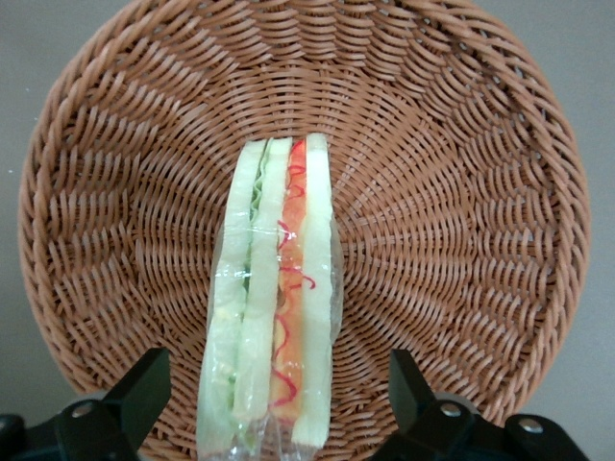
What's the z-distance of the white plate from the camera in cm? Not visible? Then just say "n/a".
n/a
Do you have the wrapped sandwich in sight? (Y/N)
Y.
